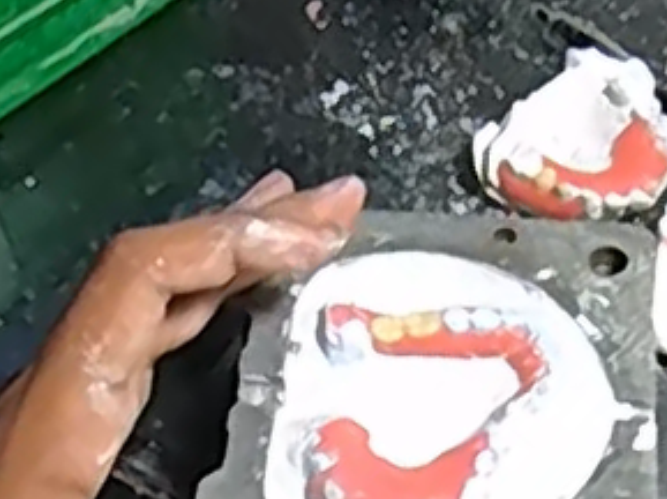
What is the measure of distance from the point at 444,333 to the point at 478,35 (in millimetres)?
165

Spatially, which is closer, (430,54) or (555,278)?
(555,278)

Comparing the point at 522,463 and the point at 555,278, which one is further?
the point at 555,278

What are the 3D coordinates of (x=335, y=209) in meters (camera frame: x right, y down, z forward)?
(0.001, -0.011, 0.363)

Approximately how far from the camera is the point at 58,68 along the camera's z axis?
18.91 inches

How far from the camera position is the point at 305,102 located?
18.30 inches

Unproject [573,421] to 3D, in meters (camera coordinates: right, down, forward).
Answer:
(0.062, 0.044, 0.327)

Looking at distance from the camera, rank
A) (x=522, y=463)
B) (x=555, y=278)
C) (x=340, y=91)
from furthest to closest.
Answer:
1. (x=340, y=91)
2. (x=555, y=278)
3. (x=522, y=463)

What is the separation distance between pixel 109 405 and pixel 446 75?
209mm

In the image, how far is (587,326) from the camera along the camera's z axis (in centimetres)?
34.6

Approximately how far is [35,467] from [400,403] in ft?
0.314

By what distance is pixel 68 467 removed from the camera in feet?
0.990

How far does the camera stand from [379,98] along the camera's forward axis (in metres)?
0.462

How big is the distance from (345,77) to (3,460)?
21.5 centimetres

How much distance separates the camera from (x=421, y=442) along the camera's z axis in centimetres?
33.5

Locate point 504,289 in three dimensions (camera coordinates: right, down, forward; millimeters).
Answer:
(47, 11, 358)

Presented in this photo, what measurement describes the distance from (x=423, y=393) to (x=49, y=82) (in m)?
0.206

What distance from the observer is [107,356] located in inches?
12.02

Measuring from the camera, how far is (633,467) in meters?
0.317

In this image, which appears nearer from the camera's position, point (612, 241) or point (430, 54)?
point (612, 241)

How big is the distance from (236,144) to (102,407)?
17.0 cm

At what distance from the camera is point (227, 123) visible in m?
0.461

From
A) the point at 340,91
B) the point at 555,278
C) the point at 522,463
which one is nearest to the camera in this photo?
the point at 522,463
